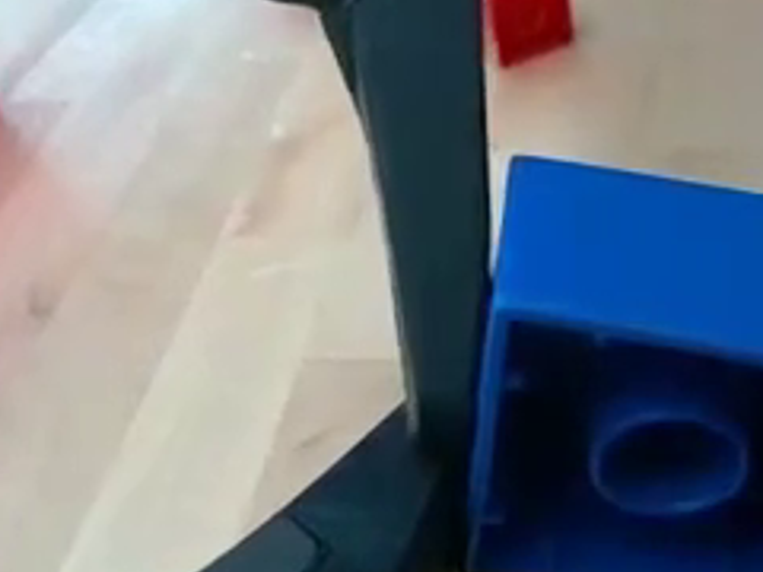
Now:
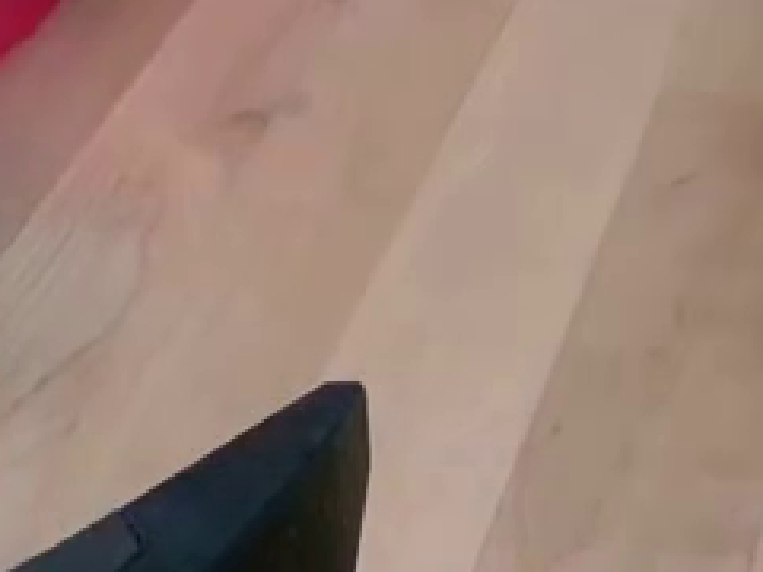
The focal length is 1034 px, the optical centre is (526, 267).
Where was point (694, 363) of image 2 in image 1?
out of view
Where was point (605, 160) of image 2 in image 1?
[253, 429]
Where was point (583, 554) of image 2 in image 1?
out of view
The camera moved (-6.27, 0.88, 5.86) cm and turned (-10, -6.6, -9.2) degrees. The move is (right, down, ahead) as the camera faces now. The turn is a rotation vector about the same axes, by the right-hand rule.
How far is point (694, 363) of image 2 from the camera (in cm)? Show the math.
Same point in image 1: out of view, so can't triangulate
Depth ≈ 20.5 cm
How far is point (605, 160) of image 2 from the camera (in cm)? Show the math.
Same point in image 1: (253, 429)
Lens distortion: small
With the camera's turn undone = (253, 429) rotated by (10, 6.6, 9.2) degrees = (371, 211)
Shift in x = 371 - 605 = -234 px
Pixels from centre = 371 - 526 = -155 px
Depth = (focal length × move right - pixels from centre × move ahead) / shift = (1034 × (-6.27) - (-155) × 5.86) / (-234) = (-6483.18 - (-908.3)) / (-234) = -5574.88 / (-234) = 23.8 cm
